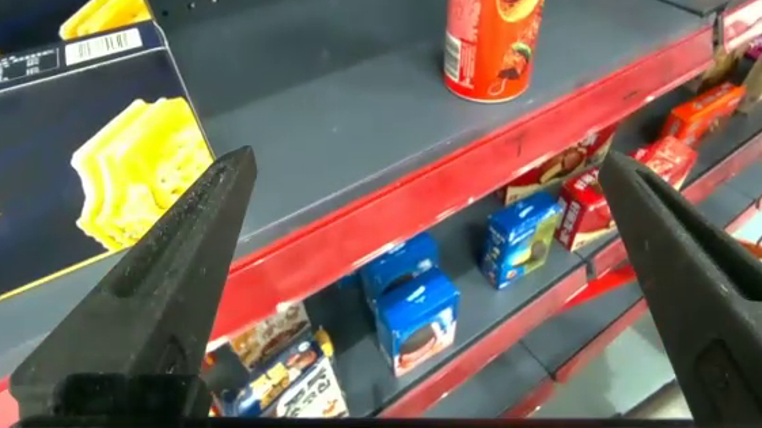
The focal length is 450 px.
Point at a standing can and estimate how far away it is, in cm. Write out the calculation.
Pixel: (497, 14)
Edge pixels: (447, 16), (539, 22)
Apparent size = sqrt((539 - 447)^2 + (22 - 16)^2) = 92 px
True size: about 6.2 cm
Distance from the camera = focal length * true size / apparent size = 450 * 6.2 / 92 = 30.3 cm
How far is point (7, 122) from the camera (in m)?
0.173
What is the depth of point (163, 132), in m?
0.206
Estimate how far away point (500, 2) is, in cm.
27.8
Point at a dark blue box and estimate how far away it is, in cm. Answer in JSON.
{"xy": [52, 155], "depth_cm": 18.9}
